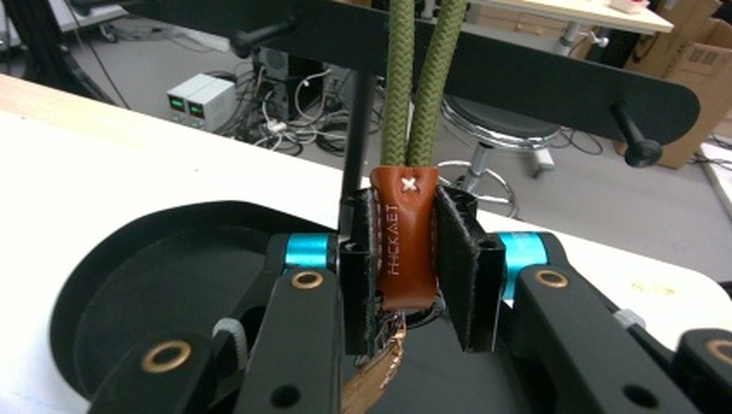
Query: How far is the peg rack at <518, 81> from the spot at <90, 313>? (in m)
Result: around 0.28 m
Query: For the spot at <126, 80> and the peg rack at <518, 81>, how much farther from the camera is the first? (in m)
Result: around 1.63 m
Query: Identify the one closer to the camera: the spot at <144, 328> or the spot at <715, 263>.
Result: the spot at <144, 328>
